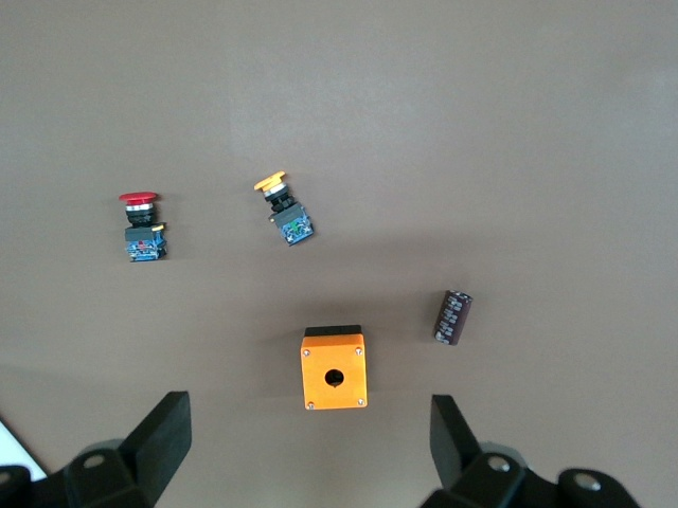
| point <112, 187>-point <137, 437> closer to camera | point <137, 437> |
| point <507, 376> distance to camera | 53.5 cm |
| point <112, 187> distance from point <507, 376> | 54.6 cm |
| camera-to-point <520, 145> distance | 47.4 cm |
